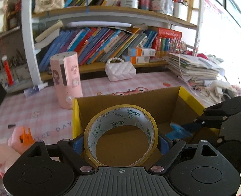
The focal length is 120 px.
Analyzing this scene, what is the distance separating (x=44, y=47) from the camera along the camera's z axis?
46.4cm

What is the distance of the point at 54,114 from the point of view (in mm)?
336

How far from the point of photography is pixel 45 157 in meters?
0.062

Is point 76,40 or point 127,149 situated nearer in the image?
point 127,149

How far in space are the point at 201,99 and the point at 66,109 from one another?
1.737ft

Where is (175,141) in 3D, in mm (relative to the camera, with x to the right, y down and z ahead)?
(48, 38, 94)

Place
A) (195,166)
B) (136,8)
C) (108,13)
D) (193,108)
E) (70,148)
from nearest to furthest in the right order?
(195,166) < (70,148) < (193,108) < (136,8) < (108,13)

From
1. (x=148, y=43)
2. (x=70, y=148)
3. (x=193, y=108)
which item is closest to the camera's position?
(x=70, y=148)

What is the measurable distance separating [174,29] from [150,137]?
3.295ft

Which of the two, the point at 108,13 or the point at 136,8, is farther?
the point at 108,13

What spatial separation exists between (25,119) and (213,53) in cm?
191.2

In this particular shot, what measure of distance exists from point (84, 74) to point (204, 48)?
1.388 meters

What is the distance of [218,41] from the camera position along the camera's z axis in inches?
43.74

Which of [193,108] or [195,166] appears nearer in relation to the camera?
[195,166]

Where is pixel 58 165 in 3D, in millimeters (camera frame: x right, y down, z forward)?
(-36, 39, 57)

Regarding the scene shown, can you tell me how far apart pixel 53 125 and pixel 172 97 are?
0.323 m

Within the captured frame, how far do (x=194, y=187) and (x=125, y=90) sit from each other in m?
0.437

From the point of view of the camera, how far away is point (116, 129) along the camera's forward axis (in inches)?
11.12

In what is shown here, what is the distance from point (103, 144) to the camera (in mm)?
263

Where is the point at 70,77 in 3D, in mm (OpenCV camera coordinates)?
(-136, -56, 312)

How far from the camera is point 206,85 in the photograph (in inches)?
20.98

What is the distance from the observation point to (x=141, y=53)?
23.57 inches

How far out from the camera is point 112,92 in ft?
1.479
